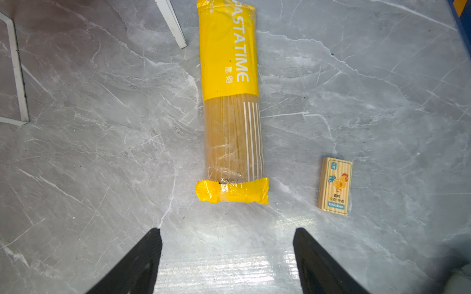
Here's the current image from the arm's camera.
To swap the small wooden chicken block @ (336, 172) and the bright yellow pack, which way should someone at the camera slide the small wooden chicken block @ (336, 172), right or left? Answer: left
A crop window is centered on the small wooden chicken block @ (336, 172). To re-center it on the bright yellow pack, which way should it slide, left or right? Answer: left
